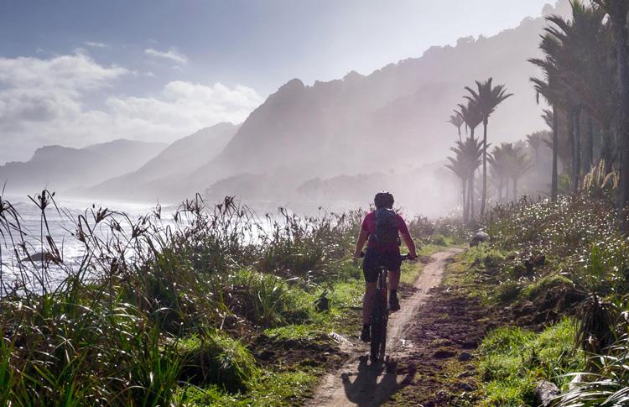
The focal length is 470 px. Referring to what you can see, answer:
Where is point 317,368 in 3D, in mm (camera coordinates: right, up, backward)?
(35, -1944, -5582)

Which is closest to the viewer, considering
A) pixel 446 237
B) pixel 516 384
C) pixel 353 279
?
pixel 516 384

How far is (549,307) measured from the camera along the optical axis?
689 cm

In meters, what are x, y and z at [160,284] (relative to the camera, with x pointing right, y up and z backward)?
(-2.00, -1.06, -6.18)

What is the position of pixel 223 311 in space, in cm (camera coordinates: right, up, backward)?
(-119, -141, -620)

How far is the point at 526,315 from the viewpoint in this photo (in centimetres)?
712

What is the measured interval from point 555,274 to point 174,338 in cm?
624

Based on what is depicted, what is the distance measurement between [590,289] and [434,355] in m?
2.35

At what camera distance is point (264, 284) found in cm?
774

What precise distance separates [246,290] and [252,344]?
4.80 feet

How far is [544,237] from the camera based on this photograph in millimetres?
12164

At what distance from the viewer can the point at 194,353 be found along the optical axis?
4824 millimetres

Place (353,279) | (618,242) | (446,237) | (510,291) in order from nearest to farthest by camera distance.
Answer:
(618,242) → (510,291) → (353,279) → (446,237)

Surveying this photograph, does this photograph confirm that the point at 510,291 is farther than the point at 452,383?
Yes

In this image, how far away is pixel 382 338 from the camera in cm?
584

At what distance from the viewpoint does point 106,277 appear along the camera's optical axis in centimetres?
523

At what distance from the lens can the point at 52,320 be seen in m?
3.53

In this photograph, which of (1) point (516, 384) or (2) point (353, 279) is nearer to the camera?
(1) point (516, 384)

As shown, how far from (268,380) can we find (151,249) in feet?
7.16

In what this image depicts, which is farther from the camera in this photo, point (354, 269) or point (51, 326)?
point (354, 269)

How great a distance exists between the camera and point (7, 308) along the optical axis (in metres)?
4.02

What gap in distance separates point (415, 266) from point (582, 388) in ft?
38.8

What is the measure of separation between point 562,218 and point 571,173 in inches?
1082
